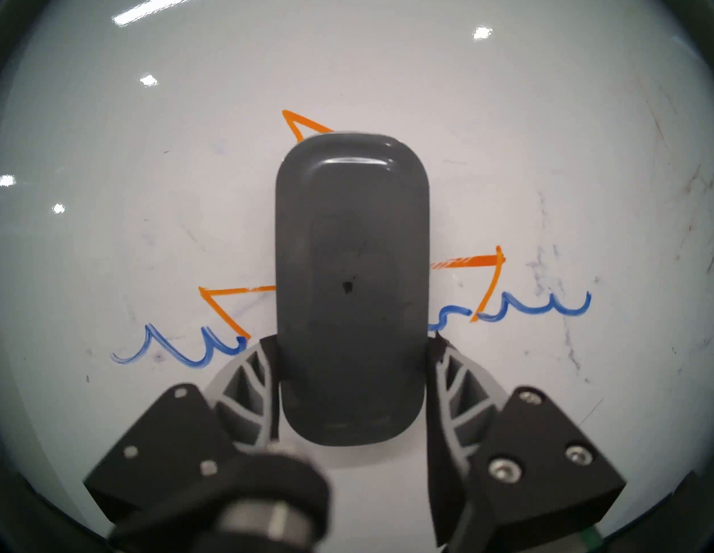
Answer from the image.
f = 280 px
Length of the straight line joining the surface at <382, 58> and the surface at <562, 205> in centimetres? Roughly is fine. Tell me briefly.
=> Around 11 cm, point to point.
Less than 5.6 cm between the lens and the surface at <361, 192>?
=> No.
Would you say the surface at <382, 58> sits under 7 cm away from the camera?
=> No.
Find the depth of the surface at <562, 205>. Answer in centimetres. Roughly is fine. Tell me briefly.
=> 12 cm.
Is the surface at <547, 343> out past 10 cm from the camera?
=> Yes.
Report the depth value at the surface at <241, 170>. Answer in centimetres. Roughly is fine. Tell me briefly.
=> Estimated at 12 cm.
